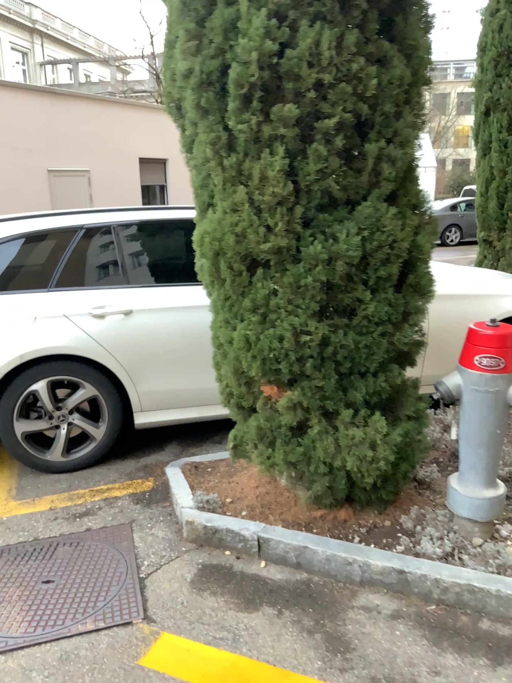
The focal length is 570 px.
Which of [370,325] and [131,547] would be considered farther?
[131,547]

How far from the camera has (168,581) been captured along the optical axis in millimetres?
2191

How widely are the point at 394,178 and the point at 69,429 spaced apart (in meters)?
2.22

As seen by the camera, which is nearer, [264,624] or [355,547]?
[264,624]

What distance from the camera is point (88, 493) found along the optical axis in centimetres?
294

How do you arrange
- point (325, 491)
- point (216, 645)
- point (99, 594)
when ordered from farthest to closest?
point (325, 491) → point (99, 594) → point (216, 645)

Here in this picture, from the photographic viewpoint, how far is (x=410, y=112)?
6.59 feet

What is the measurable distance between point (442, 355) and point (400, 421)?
1332mm

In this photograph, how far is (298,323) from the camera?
82.8 inches

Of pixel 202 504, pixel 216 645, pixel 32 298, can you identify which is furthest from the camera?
pixel 32 298

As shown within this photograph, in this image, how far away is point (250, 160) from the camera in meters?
2.00

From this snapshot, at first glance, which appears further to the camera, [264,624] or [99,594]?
[99,594]

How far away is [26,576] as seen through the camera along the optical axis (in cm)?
227

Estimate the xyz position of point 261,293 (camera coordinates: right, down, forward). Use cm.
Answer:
(2, -15, 210)

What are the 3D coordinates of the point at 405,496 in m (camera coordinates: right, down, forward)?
(0.72, 0.78, 2.73)

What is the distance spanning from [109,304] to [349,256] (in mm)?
1580

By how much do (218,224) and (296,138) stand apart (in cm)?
41

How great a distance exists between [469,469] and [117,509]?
164 cm

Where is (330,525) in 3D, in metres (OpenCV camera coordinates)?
(0.32, 0.82, 2.43)

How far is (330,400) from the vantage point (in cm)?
229

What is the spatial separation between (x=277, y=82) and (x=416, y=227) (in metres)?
0.76

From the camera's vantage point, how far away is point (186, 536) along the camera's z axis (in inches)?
97.5

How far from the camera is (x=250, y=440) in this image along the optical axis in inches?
95.2
